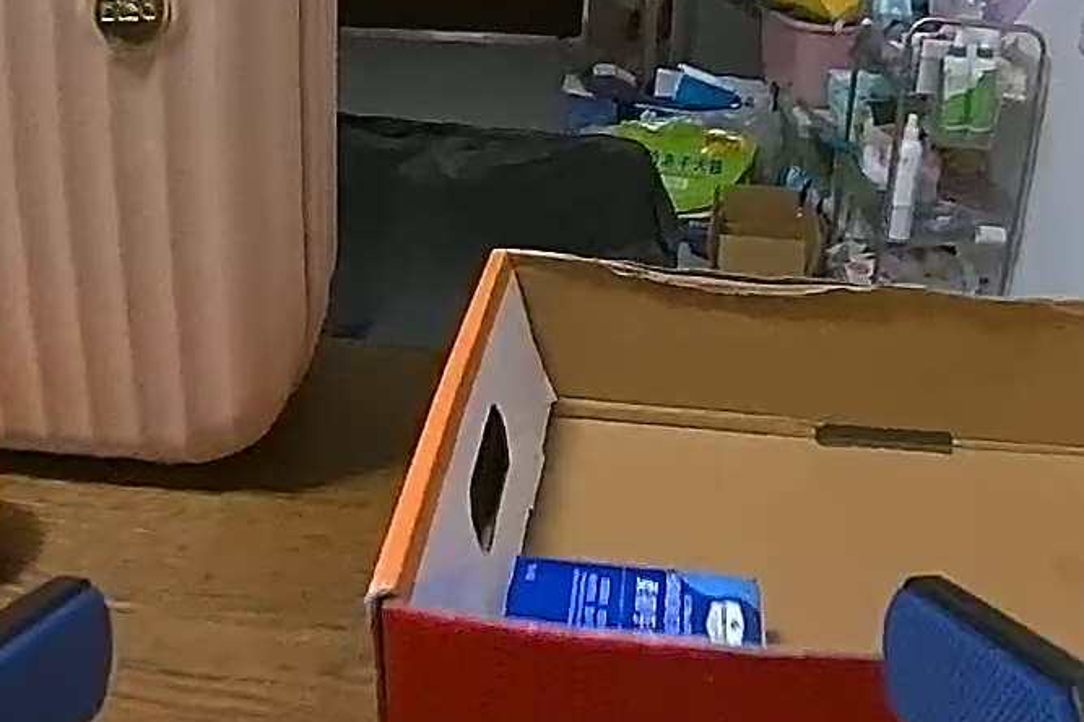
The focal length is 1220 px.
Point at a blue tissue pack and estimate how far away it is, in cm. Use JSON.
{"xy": [574, 594], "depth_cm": 34.0}
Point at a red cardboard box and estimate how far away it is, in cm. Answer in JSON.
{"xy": [818, 439], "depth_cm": 47.8}
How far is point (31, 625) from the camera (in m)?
0.116
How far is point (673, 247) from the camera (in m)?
1.157
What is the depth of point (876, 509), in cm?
43.4
